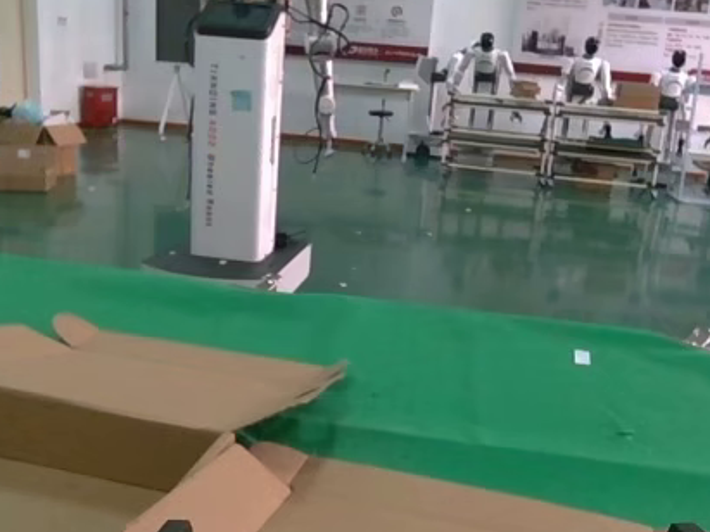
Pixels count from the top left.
Input: Using depth, how far is point column 253, row 63 from point column 139, row 107?
Output: 5.15 metres.
Input: Is point column 453, row 277 further away from the camera than point column 139, row 107? Write 1 for yes and 0 for no.
Output: 0
Input: Which one is more in the foreground, point column 253, row 63 or point column 527, row 101?
Output: Point column 253, row 63.
Input: Camera distance of point column 306, row 128?
Output: 6.39 metres.
Input: What's the depth to point column 674, row 19?
Output: 6.04 metres.
